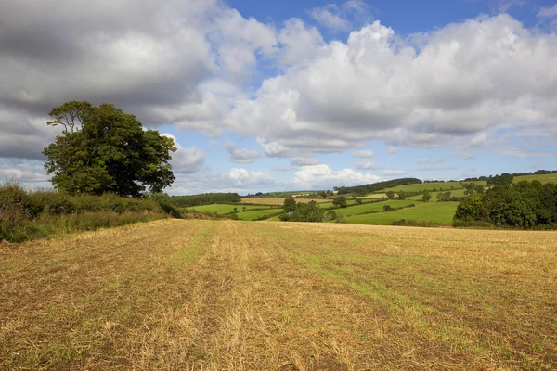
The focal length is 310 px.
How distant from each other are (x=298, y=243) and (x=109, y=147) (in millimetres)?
27154

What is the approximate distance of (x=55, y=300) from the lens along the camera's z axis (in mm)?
6641

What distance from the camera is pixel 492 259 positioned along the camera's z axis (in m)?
14.2

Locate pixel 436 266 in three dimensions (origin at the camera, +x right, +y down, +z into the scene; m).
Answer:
(6.22, 3.19, 12.16)

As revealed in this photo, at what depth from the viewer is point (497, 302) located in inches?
292

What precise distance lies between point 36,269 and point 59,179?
1121 inches

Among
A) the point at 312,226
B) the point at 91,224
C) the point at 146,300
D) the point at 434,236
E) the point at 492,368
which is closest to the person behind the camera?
the point at 492,368

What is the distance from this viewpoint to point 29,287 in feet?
24.7

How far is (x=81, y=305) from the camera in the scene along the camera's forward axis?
6410mm

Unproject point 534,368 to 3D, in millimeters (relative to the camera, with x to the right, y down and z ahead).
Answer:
(3577, 2564, 4328)

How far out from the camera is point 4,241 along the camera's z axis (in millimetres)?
13656

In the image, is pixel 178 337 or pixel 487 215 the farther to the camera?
pixel 487 215

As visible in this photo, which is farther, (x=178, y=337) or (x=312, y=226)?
(x=312, y=226)

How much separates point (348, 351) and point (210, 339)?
2.18 meters

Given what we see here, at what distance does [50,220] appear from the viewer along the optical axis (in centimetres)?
1820

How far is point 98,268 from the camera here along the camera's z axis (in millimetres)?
10055

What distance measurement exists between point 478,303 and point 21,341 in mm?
8983

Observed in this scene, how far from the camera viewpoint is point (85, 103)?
3525 centimetres

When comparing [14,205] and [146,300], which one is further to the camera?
[14,205]

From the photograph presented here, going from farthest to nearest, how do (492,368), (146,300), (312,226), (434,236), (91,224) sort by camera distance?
(312,226), (434,236), (91,224), (146,300), (492,368)

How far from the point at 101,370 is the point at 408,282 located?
8.10 meters

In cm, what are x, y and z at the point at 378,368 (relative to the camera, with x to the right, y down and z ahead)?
(136, 250, 423)

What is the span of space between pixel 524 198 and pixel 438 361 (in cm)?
7881
